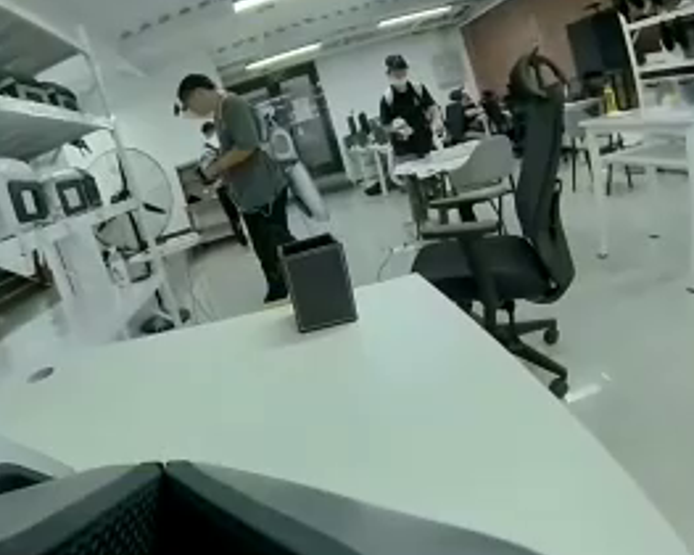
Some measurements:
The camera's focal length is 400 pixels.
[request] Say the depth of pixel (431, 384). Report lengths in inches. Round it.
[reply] 17
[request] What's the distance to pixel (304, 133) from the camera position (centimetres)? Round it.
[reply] 499
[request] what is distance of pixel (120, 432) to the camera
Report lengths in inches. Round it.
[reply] 16
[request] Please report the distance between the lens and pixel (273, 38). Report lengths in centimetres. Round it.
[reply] 468
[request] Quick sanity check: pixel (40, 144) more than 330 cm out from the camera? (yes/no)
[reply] no
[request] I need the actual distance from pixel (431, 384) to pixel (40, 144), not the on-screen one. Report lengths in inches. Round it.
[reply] 73
